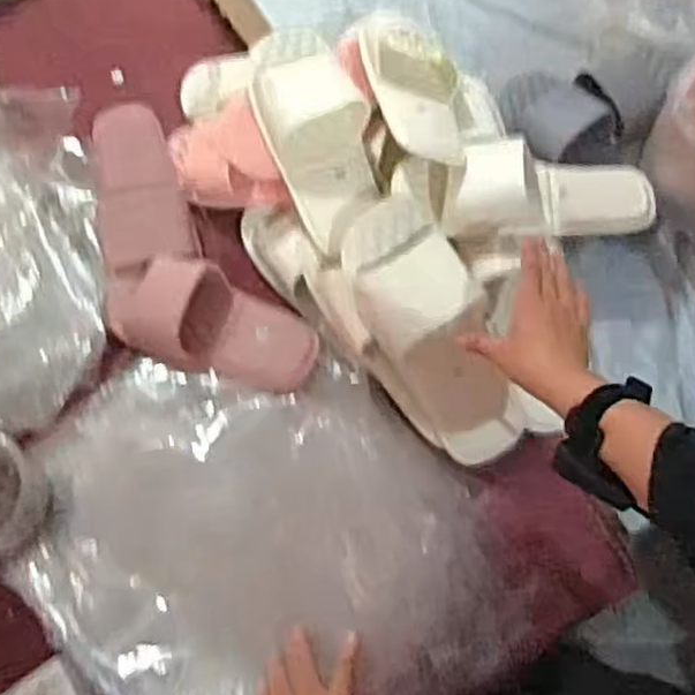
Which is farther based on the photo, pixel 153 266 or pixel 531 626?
pixel 153 266

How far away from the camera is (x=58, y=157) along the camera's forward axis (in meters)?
0.907

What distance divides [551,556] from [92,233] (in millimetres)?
578

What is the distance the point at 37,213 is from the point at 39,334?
141mm

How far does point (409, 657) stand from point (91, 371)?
408 mm

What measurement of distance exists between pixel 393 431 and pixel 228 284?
0.228 metres

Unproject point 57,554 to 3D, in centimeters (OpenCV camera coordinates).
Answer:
(-26.0, 18.6, 76.7)

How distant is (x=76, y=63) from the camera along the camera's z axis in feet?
3.127

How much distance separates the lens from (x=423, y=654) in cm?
71.0

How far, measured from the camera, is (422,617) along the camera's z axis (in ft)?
2.372

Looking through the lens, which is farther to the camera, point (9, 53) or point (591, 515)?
point (9, 53)

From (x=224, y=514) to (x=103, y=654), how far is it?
14.8 centimetres

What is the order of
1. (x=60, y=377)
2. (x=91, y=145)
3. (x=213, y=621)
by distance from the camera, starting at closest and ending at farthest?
(x=213, y=621)
(x=60, y=377)
(x=91, y=145)

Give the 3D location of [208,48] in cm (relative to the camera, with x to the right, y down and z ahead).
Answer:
(-16.9, -36.2, 96.3)

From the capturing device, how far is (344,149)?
2.643ft

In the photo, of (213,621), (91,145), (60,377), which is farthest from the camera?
(91,145)

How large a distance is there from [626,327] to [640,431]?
0.318m

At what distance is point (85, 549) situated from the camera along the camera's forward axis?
2.523ft

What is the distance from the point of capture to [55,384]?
2.677ft

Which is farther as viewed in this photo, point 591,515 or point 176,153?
point 176,153

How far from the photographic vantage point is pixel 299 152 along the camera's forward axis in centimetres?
79.1

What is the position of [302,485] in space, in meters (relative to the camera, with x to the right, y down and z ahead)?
(-0.041, 0.128, 0.765)

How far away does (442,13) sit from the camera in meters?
0.942
